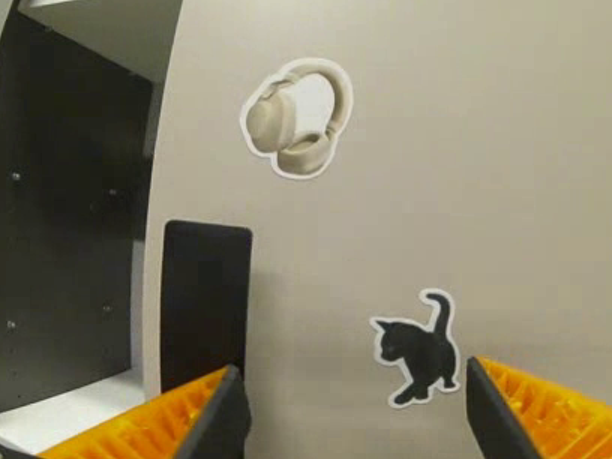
<question>Depth of the handle at <203, 309> from the viewer in cm?</question>
<answer>~18.4 centimeters.</answer>
<question>What's the distance from my viewpoint to the spot at <209, 150> in cm?</question>
<answer>~21.8 centimeters.</answer>
<question>Would you say the spot at <333, 365> or the spot at <143, 420> is farther from the camera?</question>
<answer>The spot at <333, 365>.</answer>
<question>Does the spot at <537, 164> lie farther from the camera than the spot at <23, 236>? (yes/no)</question>
<answer>No.</answer>
<question>Give me the depth of the spot at <371, 420>. Give it in cm.</question>
<answer>~20.4 centimeters.</answer>
<question>Estimate the camera's range to the spot at <312, 182>. Give it in cm.</question>
<answer>~20.9 centimeters.</answer>
<question>how far between the handle at <203, 309> and the spot at <23, 236>
Give it in cm.</question>
<answer>~33.1 centimeters.</answer>
